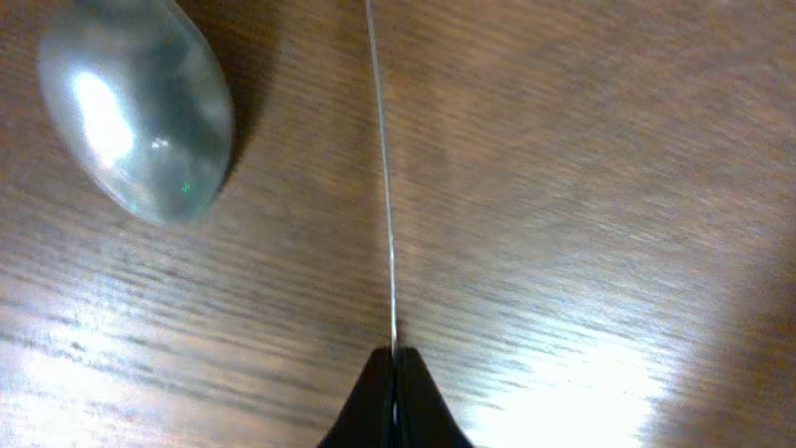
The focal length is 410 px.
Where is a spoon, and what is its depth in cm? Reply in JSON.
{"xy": [131, 76], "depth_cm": 6.8}
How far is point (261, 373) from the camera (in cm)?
10.3
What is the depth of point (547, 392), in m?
0.107
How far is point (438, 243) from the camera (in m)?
0.093
